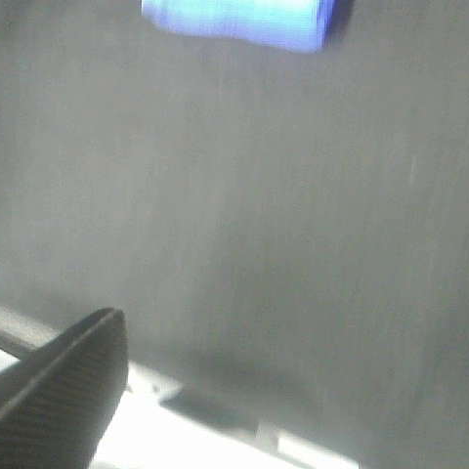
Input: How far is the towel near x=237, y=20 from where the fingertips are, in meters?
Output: 0.386 meters
